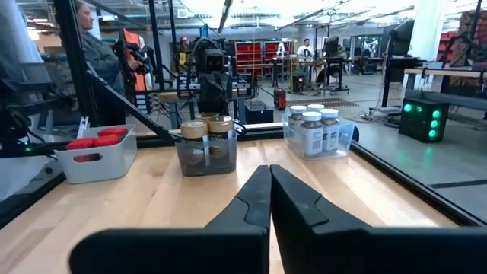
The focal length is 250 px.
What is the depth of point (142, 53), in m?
2.573
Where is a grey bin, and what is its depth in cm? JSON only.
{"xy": [107, 168], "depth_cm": 54.8}
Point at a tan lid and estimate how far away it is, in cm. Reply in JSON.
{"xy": [193, 128], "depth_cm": 52.2}
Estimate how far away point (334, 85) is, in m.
5.060
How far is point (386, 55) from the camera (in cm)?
361.6
